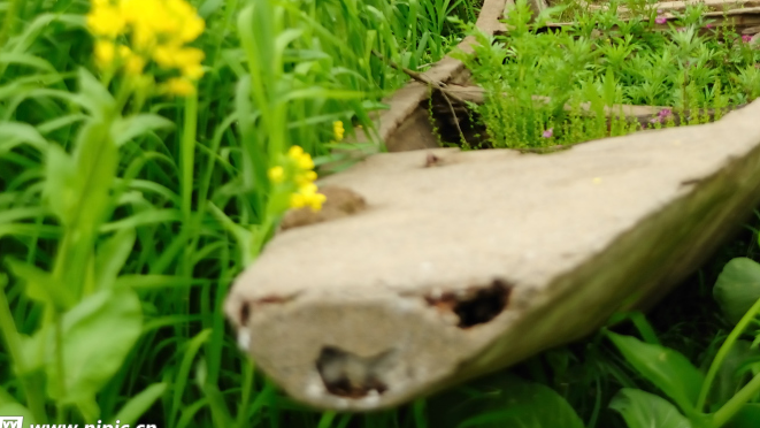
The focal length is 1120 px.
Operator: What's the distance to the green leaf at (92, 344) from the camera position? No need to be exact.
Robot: 24in.
